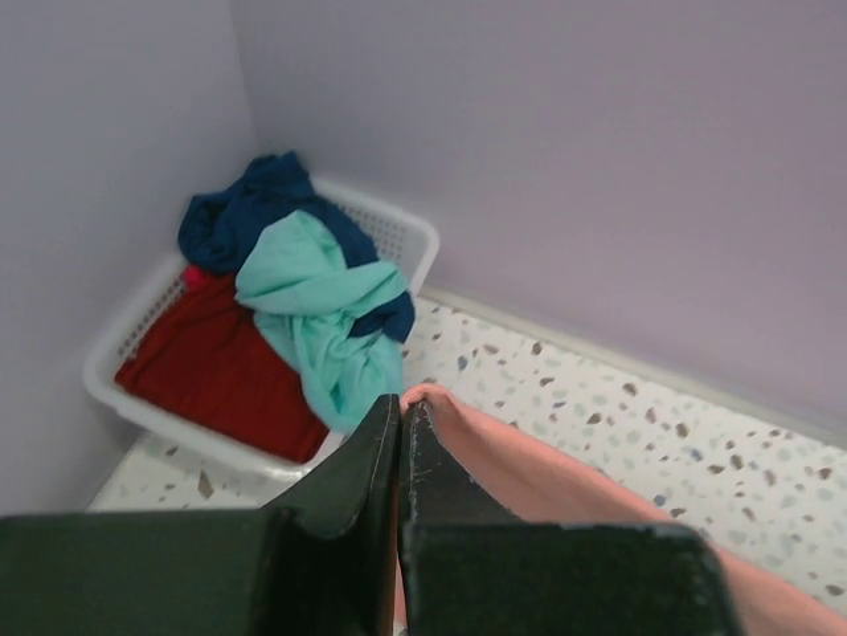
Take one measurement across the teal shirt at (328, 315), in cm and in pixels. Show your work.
Physical size ≈ 16.7 cm
Endpoints: (277, 351), (397, 269)
Size in pixels = √((397 - 277)² + (351 - 269)²) = 145 px
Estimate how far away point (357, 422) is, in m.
0.484
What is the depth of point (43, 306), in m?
0.433
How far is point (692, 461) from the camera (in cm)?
61.8
